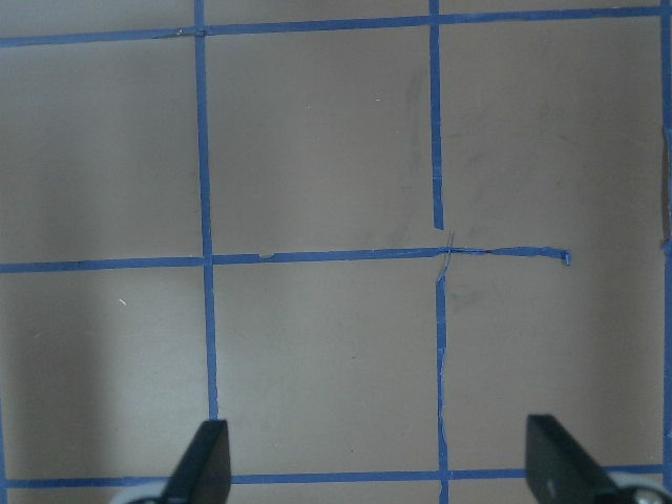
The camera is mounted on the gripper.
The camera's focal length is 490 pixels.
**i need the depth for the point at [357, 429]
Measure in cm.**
51.6cm

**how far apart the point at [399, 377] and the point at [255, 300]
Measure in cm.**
17.1cm

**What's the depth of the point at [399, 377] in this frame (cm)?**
51.2cm

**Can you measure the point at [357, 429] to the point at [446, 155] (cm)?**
30.1cm

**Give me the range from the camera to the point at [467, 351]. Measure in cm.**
50.9cm

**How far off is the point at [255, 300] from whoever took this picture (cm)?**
51.2cm

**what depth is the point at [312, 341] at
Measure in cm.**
51.2cm

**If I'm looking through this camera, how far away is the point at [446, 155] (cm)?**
49.9cm

